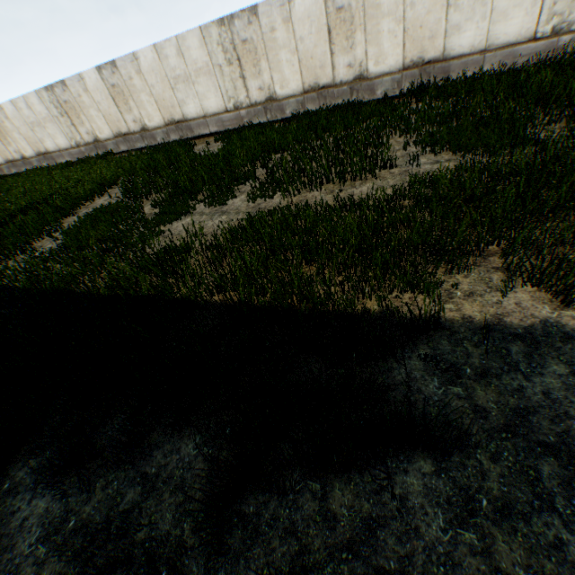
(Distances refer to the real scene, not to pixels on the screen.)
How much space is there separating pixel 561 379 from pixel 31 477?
484 cm

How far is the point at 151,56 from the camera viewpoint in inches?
488

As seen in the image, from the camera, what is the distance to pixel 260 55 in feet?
36.5

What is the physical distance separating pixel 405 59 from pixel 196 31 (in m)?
8.07

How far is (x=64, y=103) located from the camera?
1540 centimetres

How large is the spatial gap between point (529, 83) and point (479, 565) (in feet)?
29.9

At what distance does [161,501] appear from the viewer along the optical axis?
2.35m

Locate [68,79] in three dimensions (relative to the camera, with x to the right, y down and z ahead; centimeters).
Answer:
(-1093, -1039, 1437)

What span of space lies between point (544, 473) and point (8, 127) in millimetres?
27155

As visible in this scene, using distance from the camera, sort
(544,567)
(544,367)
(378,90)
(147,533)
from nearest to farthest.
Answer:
(544,567), (147,533), (544,367), (378,90)

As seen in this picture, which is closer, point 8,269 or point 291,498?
point 291,498

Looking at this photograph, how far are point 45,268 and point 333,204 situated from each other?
618cm

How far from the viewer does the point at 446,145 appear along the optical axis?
250 inches

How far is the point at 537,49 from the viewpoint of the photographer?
8750 millimetres

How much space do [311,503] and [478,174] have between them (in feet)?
16.4

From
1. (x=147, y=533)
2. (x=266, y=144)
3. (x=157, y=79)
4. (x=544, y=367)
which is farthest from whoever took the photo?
(x=157, y=79)

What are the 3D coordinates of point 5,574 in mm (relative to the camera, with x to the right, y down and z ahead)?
(-2178, 2219, 2223)

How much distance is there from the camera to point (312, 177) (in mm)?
6422

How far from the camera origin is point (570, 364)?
94.4 inches

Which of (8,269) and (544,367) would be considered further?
(8,269)

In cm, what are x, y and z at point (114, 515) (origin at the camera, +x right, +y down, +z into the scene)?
(-142, 187, 236)

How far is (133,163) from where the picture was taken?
11477 millimetres

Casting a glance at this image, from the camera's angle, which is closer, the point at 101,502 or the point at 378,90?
the point at 101,502
